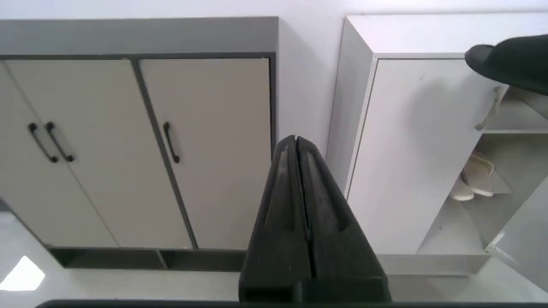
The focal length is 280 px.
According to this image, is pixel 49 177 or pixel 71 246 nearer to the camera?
pixel 49 177

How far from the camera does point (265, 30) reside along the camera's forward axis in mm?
546

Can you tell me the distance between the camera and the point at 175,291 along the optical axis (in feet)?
2.963

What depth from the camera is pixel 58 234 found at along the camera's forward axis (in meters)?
0.836

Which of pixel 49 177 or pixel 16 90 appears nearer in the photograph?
pixel 16 90

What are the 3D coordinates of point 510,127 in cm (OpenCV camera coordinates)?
(53.0, -6.7, 62.1)

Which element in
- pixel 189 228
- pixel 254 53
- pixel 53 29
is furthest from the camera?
pixel 189 228

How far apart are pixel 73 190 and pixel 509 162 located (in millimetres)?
1125

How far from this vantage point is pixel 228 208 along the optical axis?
701 mm

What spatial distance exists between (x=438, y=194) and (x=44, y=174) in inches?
36.27

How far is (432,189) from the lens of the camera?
0.637m

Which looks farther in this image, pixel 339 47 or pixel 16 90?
pixel 339 47

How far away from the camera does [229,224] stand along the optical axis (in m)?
0.747

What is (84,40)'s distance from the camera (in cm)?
52.8

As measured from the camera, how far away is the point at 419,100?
1.592ft

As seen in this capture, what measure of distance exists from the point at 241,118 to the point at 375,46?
25.9cm

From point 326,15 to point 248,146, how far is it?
0.358 meters

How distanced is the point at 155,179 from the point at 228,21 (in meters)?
0.383

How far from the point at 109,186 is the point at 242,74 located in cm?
44.9

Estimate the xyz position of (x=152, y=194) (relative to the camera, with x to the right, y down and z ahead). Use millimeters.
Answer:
(-286, 88, 683)

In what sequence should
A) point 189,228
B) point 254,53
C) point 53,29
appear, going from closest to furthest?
1. point 254,53
2. point 53,29
3. point 189,228

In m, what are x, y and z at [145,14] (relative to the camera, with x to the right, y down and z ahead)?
(-0.291, -0.332, 0.649)

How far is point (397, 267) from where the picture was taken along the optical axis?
925 mm
